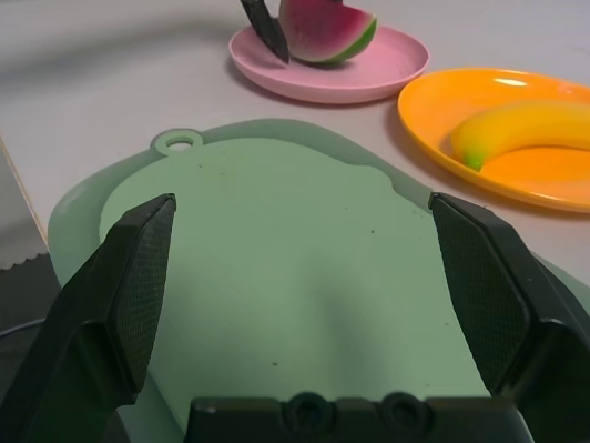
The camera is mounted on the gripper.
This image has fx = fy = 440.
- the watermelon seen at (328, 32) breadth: 5.7 cm
